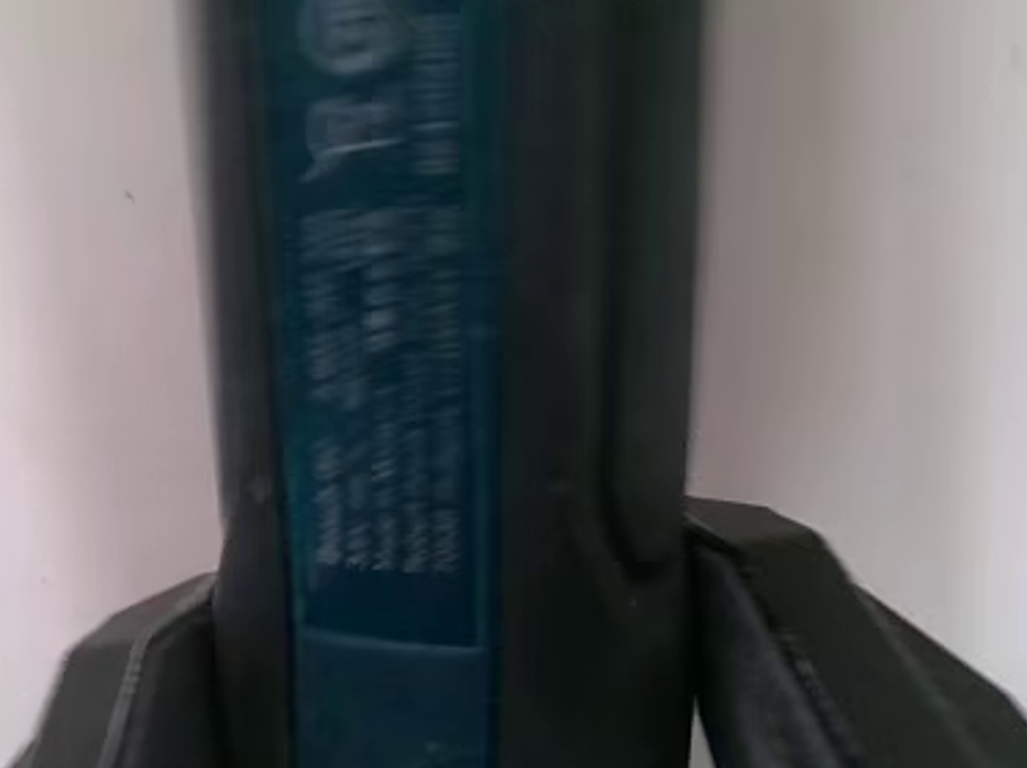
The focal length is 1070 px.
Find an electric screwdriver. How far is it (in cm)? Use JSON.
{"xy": [455, 42], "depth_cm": 6.1}
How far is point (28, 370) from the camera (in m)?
0.114
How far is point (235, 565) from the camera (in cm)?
7.8
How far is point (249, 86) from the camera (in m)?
0.066
